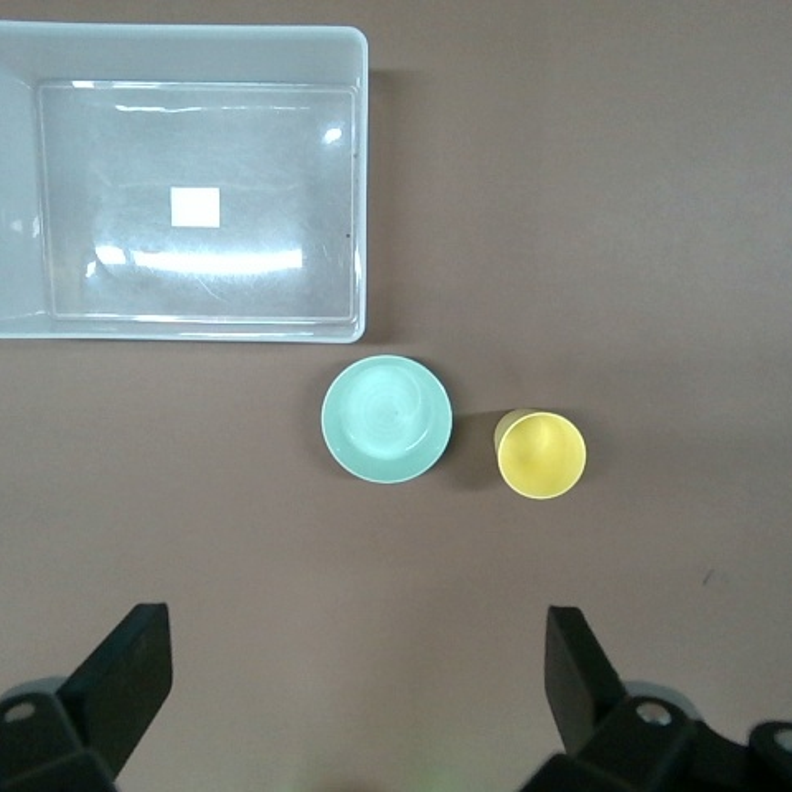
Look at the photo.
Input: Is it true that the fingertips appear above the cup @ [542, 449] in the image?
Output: no
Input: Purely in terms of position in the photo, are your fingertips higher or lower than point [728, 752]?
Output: higher
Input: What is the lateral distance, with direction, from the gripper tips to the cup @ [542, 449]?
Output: 14.2 centimeters right
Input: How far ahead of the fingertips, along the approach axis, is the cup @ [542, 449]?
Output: around 42.6 centimeters
